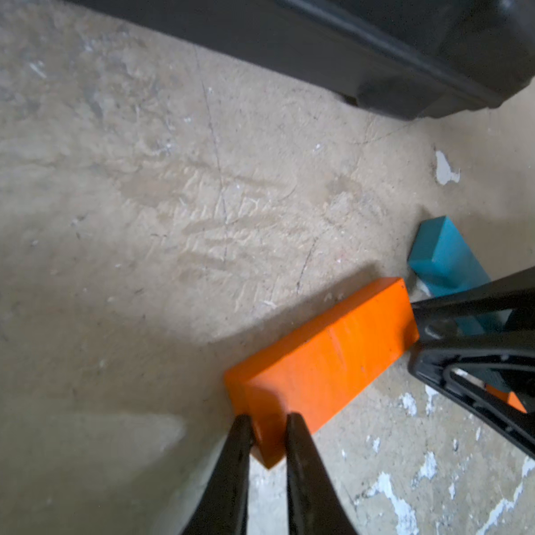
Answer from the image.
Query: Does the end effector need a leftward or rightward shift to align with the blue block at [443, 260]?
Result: right
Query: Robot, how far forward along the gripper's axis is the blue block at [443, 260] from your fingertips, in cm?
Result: approximately 7.7cm
